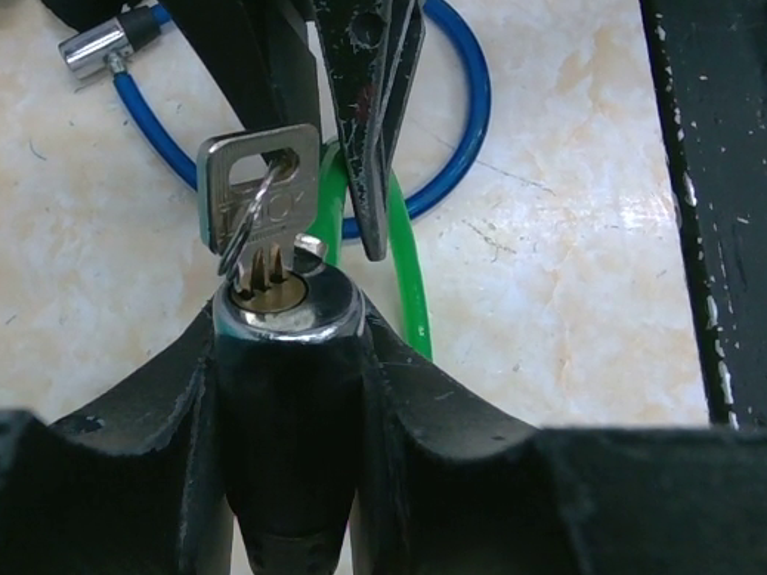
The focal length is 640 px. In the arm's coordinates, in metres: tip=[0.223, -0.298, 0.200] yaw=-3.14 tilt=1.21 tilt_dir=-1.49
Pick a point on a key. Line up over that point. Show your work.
Key: at (262, 210)
Going straight down, the gripper lands at: (292, 304)
Gap right in the image: about 0.005 m, after correcting for the viewing angle (in raw pixels, the point is left of the landing spot)
Gap up in the image: about 0.004 m
Image right, in the arm's axes = (cos(yaw), sin(yaw)) = (cos(-3.14), sin(-3.14)) = (-1.000, -0.002)
Image up, in the arm's axes = (-sin(yaw), cos(yaw)) = (0.002, -1.000)
Move = gap right * image right + gap up * image up = 0.005 * (-1.000, -0.002) + 0.004 * (0.002, -1.000) = (-0.005, -0.004) m
Goal = tip + move = (0.223, -0.298) + (-0.005, -0.004) = (0.218, -0.302) m
Length of the move = sqrt((-0.005)^2 + (-0.004)^2) = 0.006 m
Lined up to begin with (within 0.02 m)? 0.006 < 0.02, so yes
